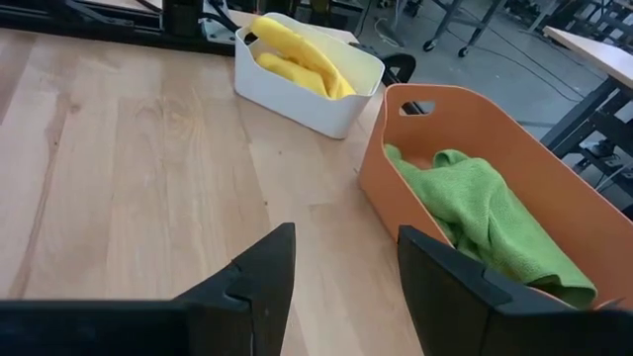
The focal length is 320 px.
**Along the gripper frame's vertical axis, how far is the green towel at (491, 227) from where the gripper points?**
8.5cm down.

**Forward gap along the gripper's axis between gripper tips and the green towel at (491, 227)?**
15.5cm.

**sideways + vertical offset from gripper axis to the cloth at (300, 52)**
3.6cm left, then 6.4cm up.

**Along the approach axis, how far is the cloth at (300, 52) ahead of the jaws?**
36.9cm.

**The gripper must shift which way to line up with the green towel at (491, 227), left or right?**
Right.

